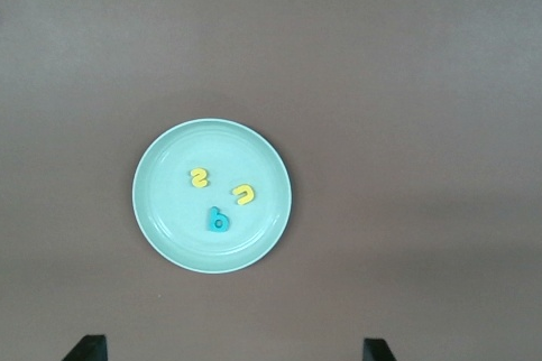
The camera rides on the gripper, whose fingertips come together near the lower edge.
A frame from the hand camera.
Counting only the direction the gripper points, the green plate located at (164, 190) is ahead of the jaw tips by 39.8 centimeters.
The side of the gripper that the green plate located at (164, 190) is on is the left.
